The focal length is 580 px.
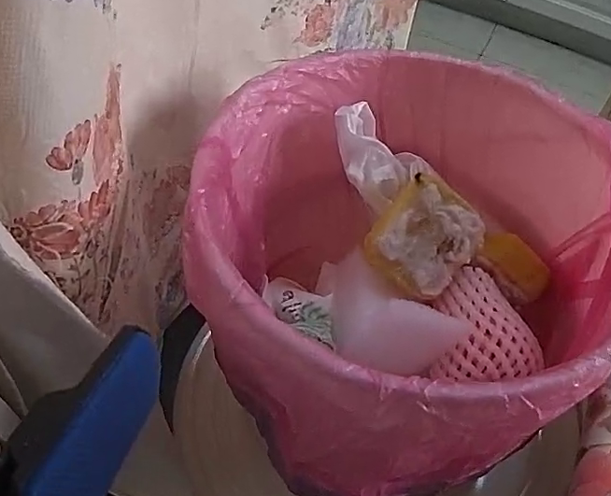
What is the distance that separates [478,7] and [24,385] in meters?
1.86

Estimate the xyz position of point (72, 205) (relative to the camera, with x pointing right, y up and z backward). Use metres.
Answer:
(-0.099, 0.015, -0.229)

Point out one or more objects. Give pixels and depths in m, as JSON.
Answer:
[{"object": "pink-lined bin", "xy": [296, 156], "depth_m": 0.361}, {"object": "trash", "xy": [418, 260], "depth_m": 0.336}]

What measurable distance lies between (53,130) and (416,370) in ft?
0.78

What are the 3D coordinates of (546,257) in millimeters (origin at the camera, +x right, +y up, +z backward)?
(160, -9, -362)

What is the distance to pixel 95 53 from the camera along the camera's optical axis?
215mm

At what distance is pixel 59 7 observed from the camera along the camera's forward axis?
0.18 meters

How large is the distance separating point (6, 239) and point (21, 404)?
123mm

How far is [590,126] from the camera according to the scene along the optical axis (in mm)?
297

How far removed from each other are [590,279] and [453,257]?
8.4cm

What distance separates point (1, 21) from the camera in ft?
0.55

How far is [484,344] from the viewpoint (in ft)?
1.05

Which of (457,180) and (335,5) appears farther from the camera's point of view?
(335,5)

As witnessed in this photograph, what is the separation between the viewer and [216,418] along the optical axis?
1.309 feet

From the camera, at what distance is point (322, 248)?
1.397 ft

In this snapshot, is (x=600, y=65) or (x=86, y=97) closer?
(x=86, y=97)

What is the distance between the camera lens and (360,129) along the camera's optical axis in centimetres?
34.0

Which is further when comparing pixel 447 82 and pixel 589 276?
pixel 447 82
